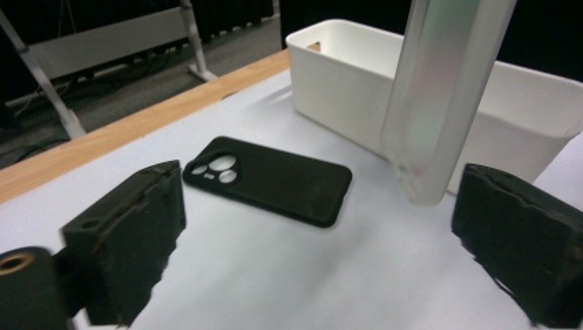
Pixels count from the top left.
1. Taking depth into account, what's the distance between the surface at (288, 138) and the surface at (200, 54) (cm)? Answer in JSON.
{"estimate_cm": 155.4}
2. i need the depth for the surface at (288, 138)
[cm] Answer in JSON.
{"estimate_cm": 35.6}
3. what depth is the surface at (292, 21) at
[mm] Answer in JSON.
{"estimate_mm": 1390}
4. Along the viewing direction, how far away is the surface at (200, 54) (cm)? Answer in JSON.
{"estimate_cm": 169.5}
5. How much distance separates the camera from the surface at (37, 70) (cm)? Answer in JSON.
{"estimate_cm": 125.7}
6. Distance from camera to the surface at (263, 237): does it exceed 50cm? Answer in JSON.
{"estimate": false}
